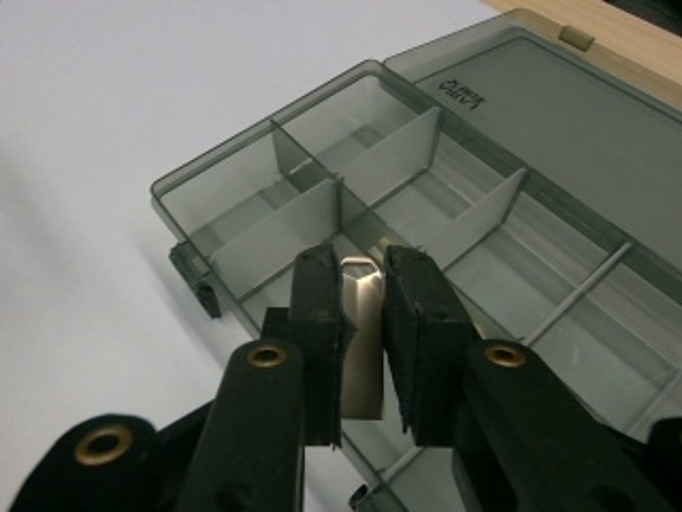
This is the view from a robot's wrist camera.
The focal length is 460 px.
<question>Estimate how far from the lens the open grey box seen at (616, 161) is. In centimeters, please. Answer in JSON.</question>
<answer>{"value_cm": 24.3}</answer>
